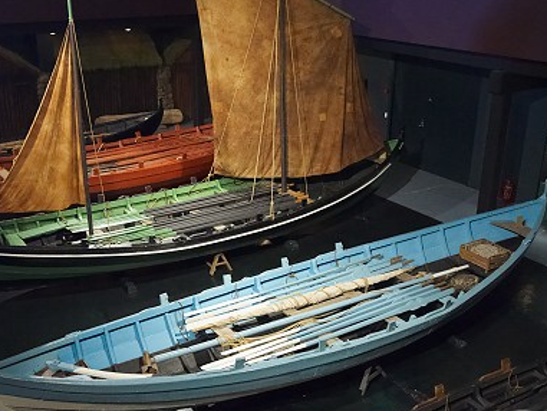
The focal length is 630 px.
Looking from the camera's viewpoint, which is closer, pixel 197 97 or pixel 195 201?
pixel 195 201

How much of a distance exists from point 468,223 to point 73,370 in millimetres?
7039

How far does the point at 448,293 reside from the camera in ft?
29.5

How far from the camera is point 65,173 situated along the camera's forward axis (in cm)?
1038

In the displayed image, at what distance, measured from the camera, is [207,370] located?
7215 millimetres

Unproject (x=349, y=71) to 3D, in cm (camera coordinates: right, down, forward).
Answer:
(149, -265, 1260)

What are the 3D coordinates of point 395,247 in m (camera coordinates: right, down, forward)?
(1.92, 0.67, 10.19)

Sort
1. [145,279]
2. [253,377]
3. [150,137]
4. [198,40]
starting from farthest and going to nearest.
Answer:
[198,40], [150,137], [145,279], [253,377]

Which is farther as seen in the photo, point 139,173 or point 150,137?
point 150,137

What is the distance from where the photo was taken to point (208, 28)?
1158 centimetres

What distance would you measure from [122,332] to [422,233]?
5142mm

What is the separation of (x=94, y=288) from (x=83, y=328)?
4.26 ft

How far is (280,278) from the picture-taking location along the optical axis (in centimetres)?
910

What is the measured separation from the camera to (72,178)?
10.5m

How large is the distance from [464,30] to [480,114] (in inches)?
151

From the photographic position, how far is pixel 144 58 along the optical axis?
63.3 feet

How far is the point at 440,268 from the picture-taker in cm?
999

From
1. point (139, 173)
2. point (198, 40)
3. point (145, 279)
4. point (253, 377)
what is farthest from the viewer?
point (198, 40)

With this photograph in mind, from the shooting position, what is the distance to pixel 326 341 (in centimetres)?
786

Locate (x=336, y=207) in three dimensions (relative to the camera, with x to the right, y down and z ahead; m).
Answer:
(1.22, 0.04, 12.47)

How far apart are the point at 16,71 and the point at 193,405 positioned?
13.2 m

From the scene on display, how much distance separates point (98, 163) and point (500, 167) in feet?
27.0
